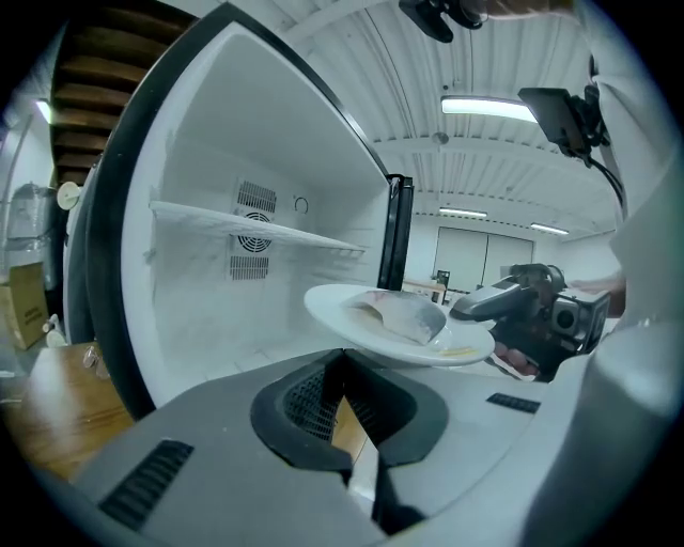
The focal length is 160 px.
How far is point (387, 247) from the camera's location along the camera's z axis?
366 millimetres

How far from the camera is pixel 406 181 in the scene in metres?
0.346

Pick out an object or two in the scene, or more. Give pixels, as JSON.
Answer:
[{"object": "plate", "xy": [352, 319]}, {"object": "shelf", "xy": [257, 224]}]

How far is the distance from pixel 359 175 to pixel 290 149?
0.159m

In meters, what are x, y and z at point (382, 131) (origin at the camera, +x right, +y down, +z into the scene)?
(0.677, -2.542, 2.338)

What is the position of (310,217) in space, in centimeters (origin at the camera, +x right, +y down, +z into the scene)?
(-9.0, -14.7, 41.2)

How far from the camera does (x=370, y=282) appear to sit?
377 mm

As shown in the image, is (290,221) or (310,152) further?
(290,221)

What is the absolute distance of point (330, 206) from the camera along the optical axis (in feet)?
1.330

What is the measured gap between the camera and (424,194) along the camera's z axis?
4490mm

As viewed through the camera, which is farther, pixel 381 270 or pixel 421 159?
pixel 421 159

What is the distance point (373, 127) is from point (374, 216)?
122.21 inches

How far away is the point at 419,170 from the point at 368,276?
421.8 cm

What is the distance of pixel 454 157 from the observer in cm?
247.1

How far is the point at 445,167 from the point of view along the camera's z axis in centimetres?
289.5

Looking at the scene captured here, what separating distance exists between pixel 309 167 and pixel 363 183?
0.433 feet

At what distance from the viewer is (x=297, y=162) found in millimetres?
291

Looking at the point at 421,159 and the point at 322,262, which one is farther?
the point at 421,159
